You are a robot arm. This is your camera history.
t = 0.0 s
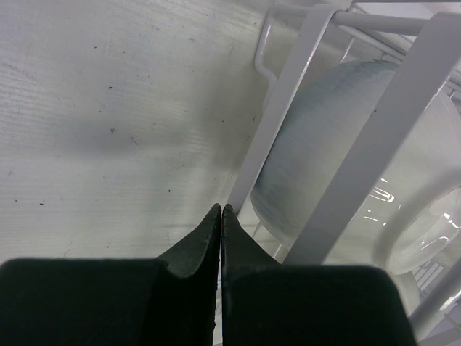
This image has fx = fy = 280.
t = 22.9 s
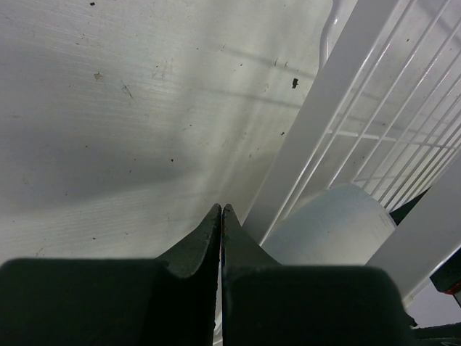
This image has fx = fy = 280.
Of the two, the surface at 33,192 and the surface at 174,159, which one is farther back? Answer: The surface at 174,159.
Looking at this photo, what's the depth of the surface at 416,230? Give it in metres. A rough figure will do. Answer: 0.08 metres.
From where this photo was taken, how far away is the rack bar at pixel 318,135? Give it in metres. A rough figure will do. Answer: 0.11 metres.
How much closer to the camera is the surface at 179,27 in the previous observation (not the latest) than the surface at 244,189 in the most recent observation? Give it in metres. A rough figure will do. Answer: 0.06 metres.
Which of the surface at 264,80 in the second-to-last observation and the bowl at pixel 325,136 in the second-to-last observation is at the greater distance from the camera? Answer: The surface at 264,80 in the second-to-last observation.
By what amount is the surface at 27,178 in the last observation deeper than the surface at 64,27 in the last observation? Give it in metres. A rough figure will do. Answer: 0.02 metres.
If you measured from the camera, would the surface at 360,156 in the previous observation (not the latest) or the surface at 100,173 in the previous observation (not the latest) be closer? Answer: The surface at 360,156 in the previous observation (not the latest).
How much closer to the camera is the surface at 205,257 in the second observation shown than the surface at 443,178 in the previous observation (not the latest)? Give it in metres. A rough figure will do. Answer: 0.04 metres.
